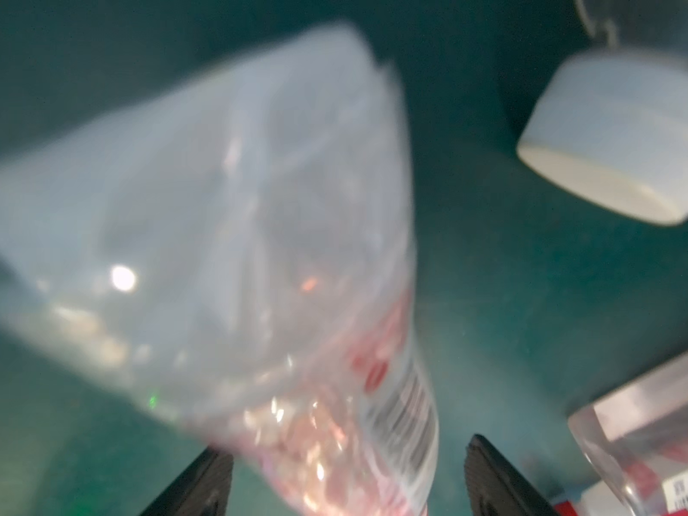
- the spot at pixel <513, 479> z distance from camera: 6.8 centimetres
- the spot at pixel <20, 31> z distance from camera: 6.5 centimetres
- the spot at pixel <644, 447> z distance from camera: 13.5 centimetres
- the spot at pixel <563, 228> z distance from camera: 10.6 centimetres
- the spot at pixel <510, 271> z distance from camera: 11.1 centimetres
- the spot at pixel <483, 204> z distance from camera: 9.7 centimetres
